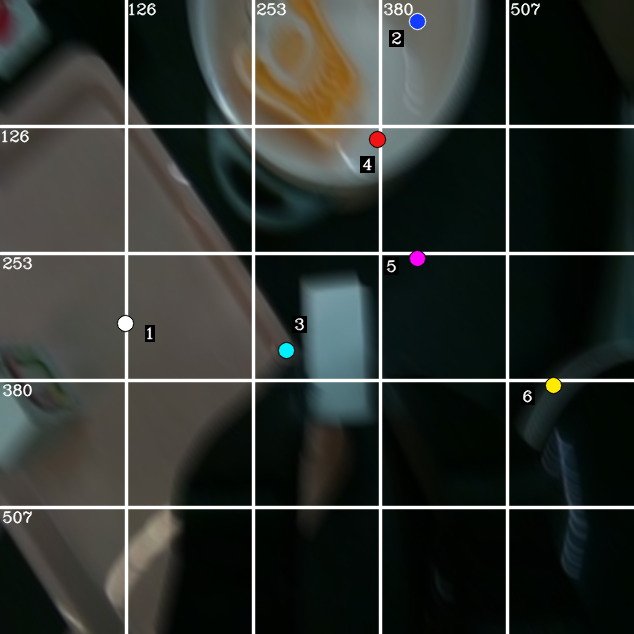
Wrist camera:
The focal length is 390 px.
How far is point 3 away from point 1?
approximately 8.9 centimetres
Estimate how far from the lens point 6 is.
approximately 18.0 centimetres
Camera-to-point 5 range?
approximately 21.2 centimetres
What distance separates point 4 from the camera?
approximately 20.1 centimetres
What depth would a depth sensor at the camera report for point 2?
approximately 19.6 centimetres
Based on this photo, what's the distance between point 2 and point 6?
approximately 15.0 centimetres
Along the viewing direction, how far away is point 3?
approximately 19.5 centimetres
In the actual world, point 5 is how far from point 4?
approximately 5.2 centimetres
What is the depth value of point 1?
approximately 20.8 centimetres
